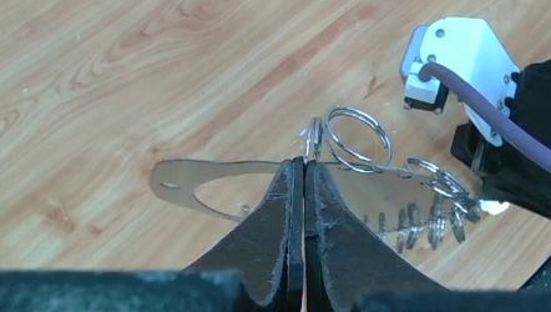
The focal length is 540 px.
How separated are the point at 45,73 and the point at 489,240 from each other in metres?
0.403

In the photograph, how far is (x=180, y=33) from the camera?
1.587ft

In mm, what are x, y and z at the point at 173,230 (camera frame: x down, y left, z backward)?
(58, 81, -445)

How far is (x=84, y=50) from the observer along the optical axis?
481 millimetres

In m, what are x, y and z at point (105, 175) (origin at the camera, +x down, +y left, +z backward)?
(0.015, 0.139, -0.455)

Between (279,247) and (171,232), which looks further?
(171,232)

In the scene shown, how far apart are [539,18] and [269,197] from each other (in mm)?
468

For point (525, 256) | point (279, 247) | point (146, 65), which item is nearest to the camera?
point (279, 247)

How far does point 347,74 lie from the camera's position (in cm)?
47.2

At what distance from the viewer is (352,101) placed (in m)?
0.467

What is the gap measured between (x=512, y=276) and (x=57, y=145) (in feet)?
1.275

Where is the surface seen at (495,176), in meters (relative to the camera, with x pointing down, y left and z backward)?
(0.012, -0.133, -0.320)

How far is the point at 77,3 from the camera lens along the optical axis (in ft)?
1.612

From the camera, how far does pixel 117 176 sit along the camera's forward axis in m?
0.455

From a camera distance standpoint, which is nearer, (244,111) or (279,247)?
(279,247)

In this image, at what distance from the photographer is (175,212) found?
17.63 inches

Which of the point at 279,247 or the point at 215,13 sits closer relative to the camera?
the point at 279,247

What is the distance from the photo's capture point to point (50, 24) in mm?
487

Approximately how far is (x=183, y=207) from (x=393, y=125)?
18.9cm

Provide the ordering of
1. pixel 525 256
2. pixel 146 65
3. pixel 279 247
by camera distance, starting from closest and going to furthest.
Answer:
pixel 279 247 → pixel 525 256 → pixel 146 65

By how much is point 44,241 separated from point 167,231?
0.097m

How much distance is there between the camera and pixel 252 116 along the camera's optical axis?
465 mm
